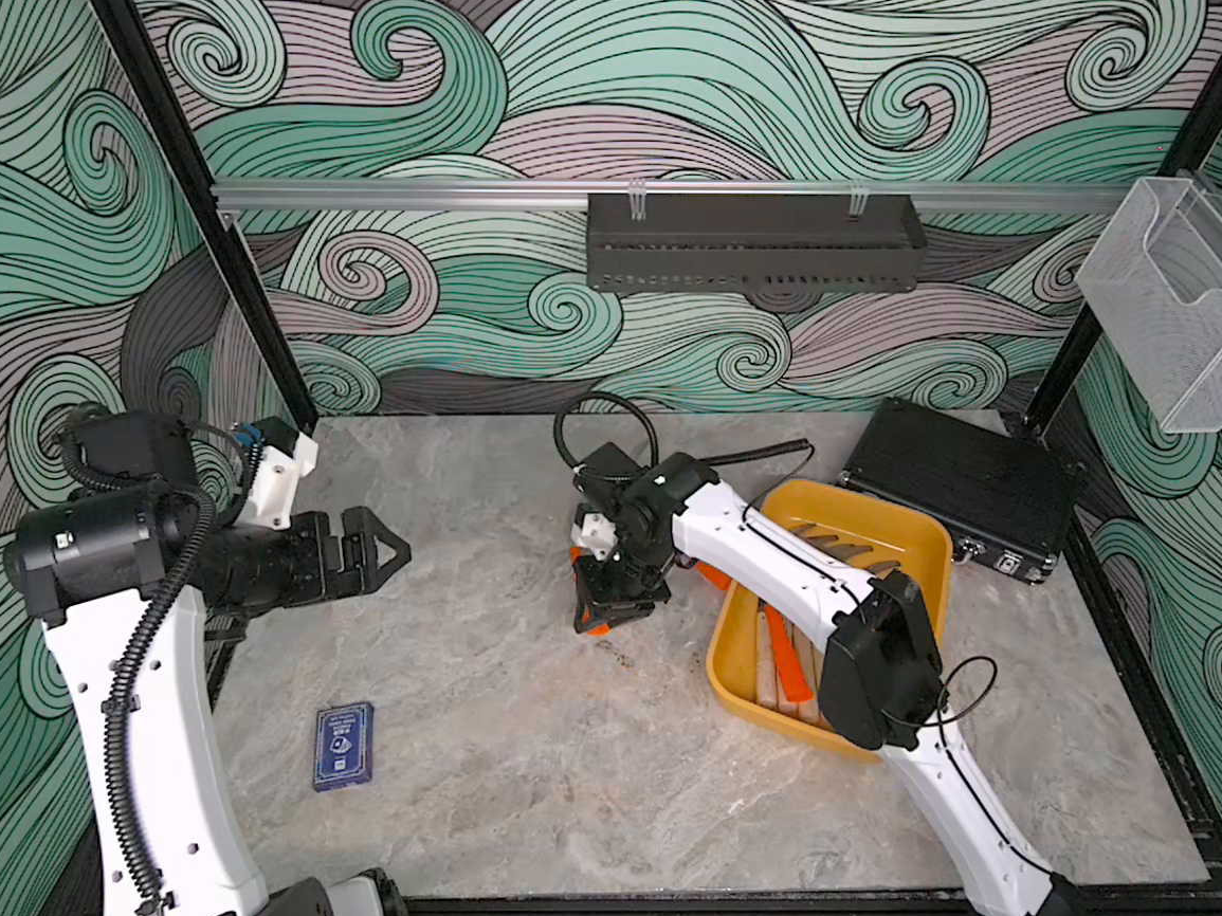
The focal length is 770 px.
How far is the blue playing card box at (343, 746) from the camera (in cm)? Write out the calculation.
Edges: (343, 706), (343, 787)
Real size ~ 9.0 cm
Size in the image = 787 - 706 = 81 px
Depth = focal length * real size / size in the image = 770 * 9.0 / 81 = 85.6 cm
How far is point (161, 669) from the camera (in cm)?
39.6
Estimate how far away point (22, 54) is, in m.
0.705
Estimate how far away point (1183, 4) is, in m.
0.819
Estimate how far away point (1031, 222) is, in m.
1.019
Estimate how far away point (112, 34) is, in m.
0.813
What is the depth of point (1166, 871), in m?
0.810
